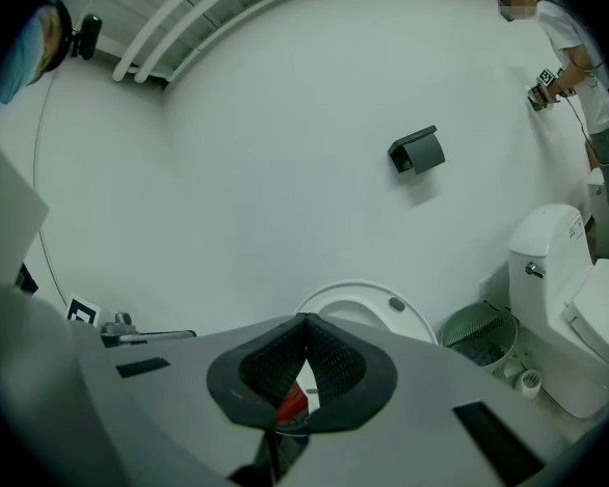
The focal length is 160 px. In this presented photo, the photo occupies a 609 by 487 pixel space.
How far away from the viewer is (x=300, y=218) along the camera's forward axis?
0.673m

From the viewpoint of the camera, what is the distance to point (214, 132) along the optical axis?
70.1 cm

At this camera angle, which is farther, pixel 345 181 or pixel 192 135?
pixel 192 135

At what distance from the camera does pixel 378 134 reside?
0.514 metres

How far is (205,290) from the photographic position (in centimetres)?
78.3

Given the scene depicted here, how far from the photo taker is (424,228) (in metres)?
0.543

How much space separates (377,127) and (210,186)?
879mm

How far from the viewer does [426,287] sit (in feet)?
1.906

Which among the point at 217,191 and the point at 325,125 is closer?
the point at 325,125

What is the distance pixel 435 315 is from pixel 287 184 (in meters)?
0.933

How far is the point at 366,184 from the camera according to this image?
0.573 meters

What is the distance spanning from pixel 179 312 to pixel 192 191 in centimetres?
69.1

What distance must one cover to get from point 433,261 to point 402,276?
152 millimetres

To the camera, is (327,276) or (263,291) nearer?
(327,276)

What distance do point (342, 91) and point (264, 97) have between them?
0.383m

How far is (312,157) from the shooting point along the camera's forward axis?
60.5cm

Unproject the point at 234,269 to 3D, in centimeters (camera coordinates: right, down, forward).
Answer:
(-39.0, 14.7, 83.1)

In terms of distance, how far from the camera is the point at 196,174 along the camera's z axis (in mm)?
787

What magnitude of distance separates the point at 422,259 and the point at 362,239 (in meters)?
0.276

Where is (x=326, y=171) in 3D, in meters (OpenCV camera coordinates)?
(0.092, -0.294, 0.603)

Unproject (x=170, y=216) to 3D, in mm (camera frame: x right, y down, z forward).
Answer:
(-770, -149, 740)
